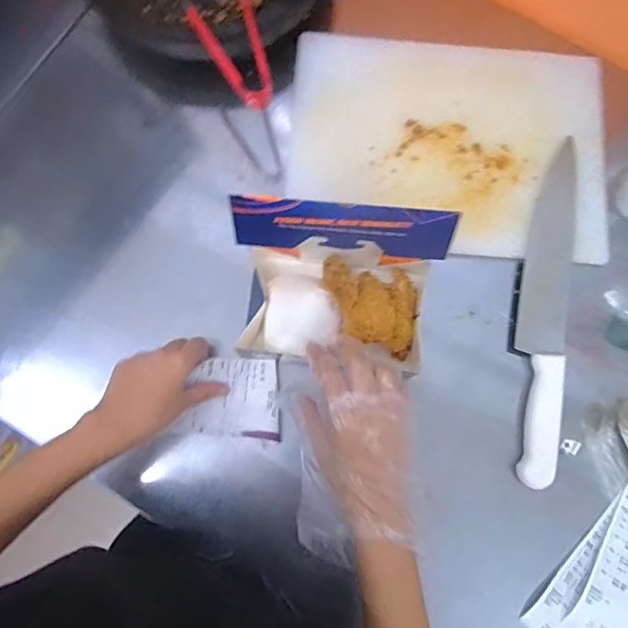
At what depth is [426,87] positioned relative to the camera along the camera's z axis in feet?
1.832

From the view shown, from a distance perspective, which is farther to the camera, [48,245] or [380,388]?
[48,245]

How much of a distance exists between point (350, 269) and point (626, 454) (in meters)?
0.334

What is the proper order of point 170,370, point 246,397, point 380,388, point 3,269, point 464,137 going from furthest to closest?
point 3,269 > point 464,137 > point 246,397 > point 170,370 > point 380,388

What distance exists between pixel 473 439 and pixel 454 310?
0.466ft

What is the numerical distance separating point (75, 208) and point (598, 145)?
105.7 centimetres

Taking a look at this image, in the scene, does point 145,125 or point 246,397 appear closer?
point 246,397

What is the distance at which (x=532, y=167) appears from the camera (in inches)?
20.93

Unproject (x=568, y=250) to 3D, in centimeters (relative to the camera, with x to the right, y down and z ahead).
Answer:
(27.1, -6.8, 51.5)

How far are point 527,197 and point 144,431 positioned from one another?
1.471 ft

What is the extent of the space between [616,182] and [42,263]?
112.9 centimetres

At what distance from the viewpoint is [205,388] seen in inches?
19.03

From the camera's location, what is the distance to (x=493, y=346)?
51.1 cm

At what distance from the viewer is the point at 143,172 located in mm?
1169

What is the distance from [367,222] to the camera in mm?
376

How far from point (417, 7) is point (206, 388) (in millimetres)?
567

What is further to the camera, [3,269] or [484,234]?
[3,269]

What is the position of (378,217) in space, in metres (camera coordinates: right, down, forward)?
(0.049, -0.073, 0.372)

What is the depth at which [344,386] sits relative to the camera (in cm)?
38.1

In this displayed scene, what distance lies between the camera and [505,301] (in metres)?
0.509

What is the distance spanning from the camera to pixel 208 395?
48.5 cm

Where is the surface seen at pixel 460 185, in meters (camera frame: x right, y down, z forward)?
(0.159, -0.140, 0.530)

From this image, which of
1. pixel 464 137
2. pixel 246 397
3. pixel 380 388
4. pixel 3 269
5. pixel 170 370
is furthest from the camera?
pixel 3 269
